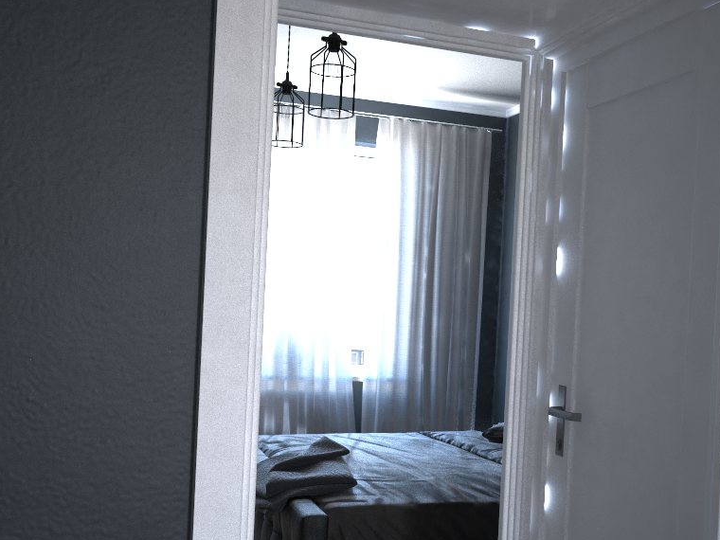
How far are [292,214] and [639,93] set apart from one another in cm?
408

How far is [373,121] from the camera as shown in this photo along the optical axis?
6.53 m

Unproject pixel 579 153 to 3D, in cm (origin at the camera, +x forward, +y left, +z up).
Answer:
(247, -65, 34)

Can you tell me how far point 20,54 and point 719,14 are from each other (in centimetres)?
150

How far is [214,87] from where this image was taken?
1.37 metres

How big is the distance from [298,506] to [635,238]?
183 centimetres

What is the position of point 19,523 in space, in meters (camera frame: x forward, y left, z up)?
(1.30, 0.53, -0.39)

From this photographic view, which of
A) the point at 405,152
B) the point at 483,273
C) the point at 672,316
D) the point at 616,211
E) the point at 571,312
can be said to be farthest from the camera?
the point at 483,273

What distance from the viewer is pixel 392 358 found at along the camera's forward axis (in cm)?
631

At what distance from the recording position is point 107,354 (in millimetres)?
1348

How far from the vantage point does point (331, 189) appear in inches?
245

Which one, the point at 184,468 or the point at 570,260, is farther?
the point at 570,260

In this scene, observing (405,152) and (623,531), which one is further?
(405,152)

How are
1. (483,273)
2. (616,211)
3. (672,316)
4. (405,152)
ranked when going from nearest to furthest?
(672,316) < (616,211) < (405,152) < (483,273)

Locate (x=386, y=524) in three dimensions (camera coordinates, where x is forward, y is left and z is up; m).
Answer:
(3.41, -0.11, -1.05)

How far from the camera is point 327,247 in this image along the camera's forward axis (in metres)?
6.11

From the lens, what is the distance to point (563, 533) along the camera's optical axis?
7.90 ft

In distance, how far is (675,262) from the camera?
6.65 ft

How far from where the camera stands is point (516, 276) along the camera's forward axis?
2.61 metres

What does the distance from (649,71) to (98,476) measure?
1.66m

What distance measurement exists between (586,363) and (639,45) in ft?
2.88

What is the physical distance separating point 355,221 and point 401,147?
72cm

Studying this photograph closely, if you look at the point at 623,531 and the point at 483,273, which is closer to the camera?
the point at 623,531
